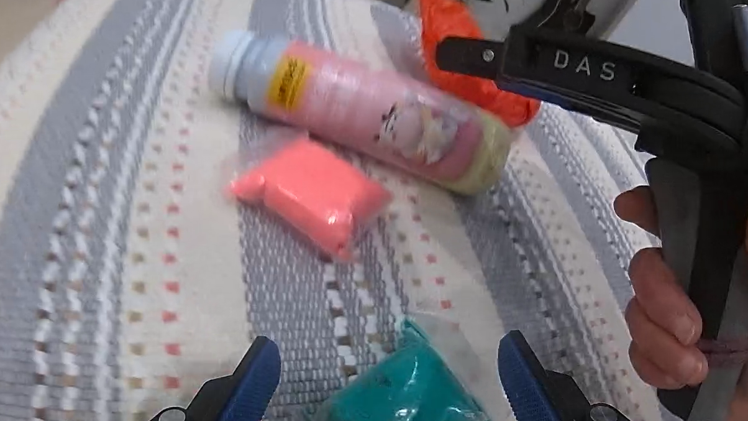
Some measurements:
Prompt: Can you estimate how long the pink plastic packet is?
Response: Around 2.3 in, longest side.

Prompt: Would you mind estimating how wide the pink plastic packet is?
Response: 1.5 in or so.

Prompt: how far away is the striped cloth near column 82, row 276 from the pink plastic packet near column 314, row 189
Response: About 4.2 in apart.

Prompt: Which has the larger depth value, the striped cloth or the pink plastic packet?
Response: It would be the pink plastic packet.

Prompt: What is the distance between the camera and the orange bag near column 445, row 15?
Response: It's 10.9 in away.

